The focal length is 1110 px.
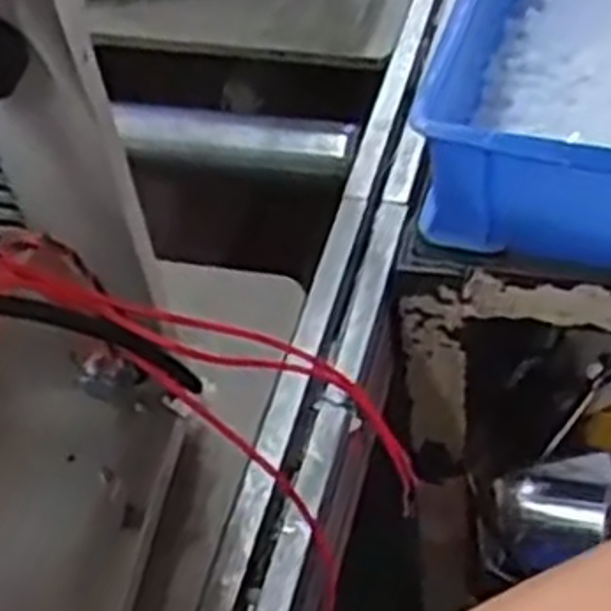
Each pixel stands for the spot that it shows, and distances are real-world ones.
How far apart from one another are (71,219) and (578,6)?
40.1 cm

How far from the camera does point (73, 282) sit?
43.6 cm

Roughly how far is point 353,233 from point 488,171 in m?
0.126

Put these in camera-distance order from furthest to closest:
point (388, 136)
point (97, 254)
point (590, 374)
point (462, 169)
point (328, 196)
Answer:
1. point (590, 374)
2. point (328, 196)
3. point (388, 136)
4. point (462, 169)
5. point (97, 254)

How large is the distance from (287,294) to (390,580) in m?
0.332

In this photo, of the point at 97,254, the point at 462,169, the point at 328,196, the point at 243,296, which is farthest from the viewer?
the point at 328,196

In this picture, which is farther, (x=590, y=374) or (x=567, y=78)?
(x=590, y=374)

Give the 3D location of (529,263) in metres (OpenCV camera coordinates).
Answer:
(0.121, -0.023, 0.593)

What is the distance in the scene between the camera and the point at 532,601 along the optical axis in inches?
15.08

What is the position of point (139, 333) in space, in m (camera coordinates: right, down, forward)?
(-0.065, 0.011, 0.444)

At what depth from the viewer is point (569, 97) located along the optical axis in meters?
0.646

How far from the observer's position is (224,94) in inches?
46.21

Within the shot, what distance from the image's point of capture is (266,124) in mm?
740

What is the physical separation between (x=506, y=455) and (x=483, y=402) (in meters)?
0.090

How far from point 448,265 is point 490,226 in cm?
3.3

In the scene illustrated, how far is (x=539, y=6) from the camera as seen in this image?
0.699 metres

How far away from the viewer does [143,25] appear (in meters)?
0.797

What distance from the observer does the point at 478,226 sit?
589 mm

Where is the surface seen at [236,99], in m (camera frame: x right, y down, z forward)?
(-0.070, -0.213, 1.174)

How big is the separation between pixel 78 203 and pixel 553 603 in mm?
248

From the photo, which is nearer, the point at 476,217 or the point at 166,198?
the point at 476,217

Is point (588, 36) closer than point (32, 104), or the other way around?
point (32, 104)

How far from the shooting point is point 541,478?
2.777ft
